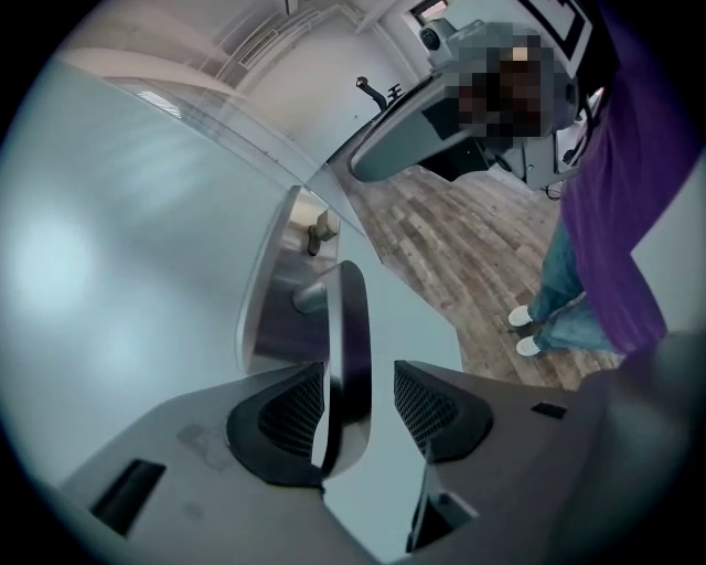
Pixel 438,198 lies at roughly 1.311 m from the camera.
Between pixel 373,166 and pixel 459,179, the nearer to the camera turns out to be pixel 373,166.
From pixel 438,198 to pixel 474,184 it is 0.342 m.
